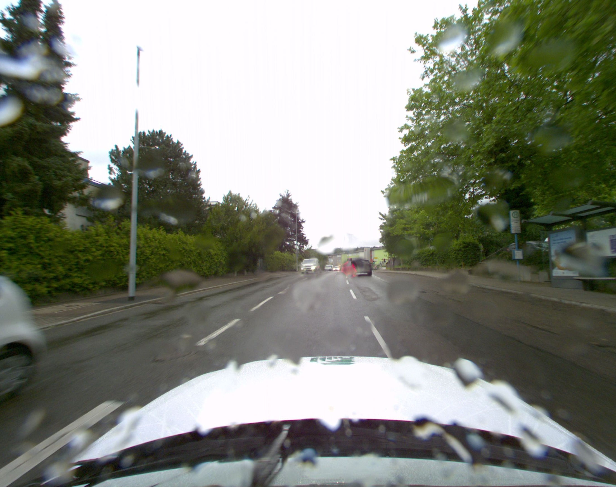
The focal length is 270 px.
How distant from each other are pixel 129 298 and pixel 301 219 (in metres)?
45.1

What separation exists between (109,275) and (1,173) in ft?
16.6

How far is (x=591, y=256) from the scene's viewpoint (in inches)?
348

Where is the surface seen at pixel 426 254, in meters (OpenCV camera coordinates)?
(12.08, 1.15, 26.70)

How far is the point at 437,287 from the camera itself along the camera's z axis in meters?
13.0

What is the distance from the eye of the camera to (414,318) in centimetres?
648

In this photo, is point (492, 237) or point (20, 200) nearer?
point (20, 200)

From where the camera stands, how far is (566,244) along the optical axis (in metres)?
9.68

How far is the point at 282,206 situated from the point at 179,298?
42.1 m

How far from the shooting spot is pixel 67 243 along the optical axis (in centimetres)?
1069

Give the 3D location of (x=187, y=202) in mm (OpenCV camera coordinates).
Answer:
(-10279, -3416, 24373)

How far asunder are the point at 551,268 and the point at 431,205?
790cm

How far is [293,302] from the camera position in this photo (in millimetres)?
9133

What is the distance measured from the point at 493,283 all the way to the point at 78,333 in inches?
596

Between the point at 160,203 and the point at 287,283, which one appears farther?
the point at 160,203

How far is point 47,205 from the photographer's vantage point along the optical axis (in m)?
11.6

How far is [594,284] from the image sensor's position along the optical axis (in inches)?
356

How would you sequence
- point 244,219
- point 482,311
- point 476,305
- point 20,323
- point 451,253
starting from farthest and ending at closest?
point 244,219
point 451,253
point 476,305
point 482,311
point 20,323

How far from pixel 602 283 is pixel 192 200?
26.8 metres

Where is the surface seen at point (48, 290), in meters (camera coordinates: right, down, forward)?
(-3.45, 0.63, 3.89)

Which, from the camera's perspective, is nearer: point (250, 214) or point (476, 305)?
point (476, 305)

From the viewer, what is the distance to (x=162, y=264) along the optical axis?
1641 centimetres

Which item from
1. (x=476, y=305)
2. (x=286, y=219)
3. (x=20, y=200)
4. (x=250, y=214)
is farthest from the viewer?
(x=286, y=219)
